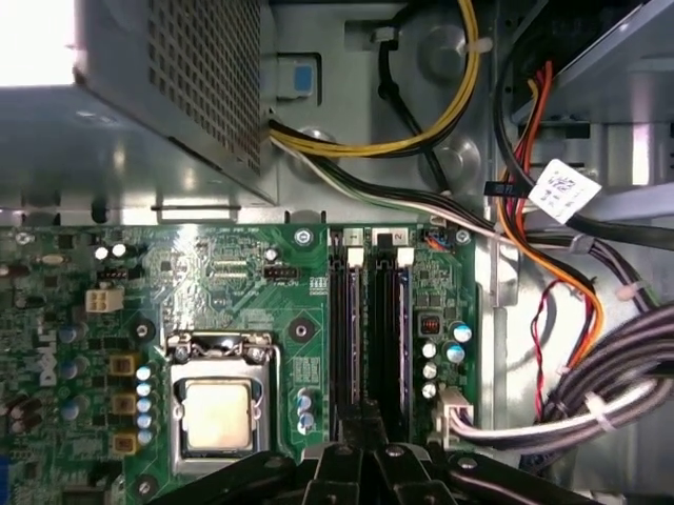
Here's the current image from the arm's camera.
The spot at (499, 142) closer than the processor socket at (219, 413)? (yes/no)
yes
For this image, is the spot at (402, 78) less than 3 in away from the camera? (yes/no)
no
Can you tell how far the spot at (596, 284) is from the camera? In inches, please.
Looking through the camera, the spot at (596, 284) is about 7.8 in away.
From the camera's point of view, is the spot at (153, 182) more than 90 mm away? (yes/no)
yes
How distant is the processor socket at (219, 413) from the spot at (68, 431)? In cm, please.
In the real scene, the spot at (68, 431) and the processor socket at (219, 413) are separated by 7.5 cm, point to point.
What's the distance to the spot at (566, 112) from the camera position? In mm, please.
The depth of the spot at (566, 112) is 179 mm.
